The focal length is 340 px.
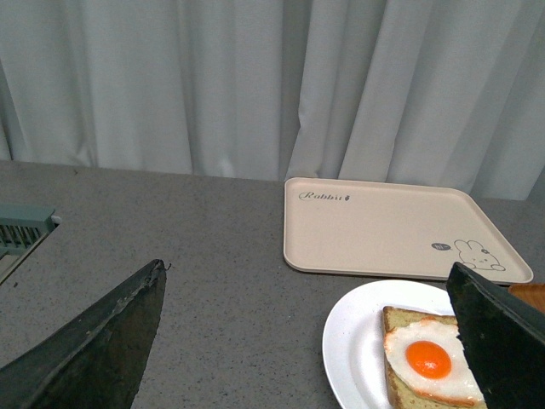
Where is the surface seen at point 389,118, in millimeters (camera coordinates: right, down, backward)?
(214, -166, -616)

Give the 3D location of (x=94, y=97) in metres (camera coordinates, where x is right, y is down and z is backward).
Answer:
(-0.331, -0.209, -0.630)

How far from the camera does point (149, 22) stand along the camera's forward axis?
559 mm

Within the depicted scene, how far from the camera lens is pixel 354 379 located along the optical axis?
1.122 ft

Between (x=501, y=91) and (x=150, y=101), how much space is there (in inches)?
24.98

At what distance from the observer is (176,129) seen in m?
0.66

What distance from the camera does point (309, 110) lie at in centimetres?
61.1

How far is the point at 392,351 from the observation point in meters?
0.36

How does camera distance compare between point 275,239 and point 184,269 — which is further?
point 275,239

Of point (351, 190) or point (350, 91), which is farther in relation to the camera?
point (351, 190)

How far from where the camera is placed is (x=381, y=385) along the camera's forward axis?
0.35 metres

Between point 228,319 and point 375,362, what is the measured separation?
0.17 metres

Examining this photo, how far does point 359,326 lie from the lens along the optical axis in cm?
39.5

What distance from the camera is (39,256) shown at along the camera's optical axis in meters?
0.49

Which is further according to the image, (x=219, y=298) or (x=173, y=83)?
(x=173, y=83)

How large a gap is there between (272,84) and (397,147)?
0.27 metres

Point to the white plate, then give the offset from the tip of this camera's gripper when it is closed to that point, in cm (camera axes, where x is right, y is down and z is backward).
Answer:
[353, 342], offset (8.1, 13.0, -27.7)

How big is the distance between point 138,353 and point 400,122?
65.3 cm
